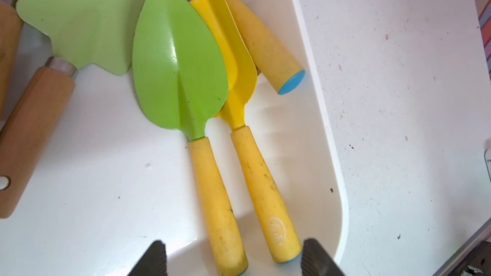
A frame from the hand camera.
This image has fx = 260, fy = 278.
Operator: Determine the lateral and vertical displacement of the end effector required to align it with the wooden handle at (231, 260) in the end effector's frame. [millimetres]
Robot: Left 1 millimetre and down 89 millimetres
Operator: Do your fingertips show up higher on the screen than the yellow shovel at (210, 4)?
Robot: No
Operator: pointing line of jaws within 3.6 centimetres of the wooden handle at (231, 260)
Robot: No
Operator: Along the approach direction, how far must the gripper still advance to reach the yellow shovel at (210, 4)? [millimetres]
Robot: 148 millimetres
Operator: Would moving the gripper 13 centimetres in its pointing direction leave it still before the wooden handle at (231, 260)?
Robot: No
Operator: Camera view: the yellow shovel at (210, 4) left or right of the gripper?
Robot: Left
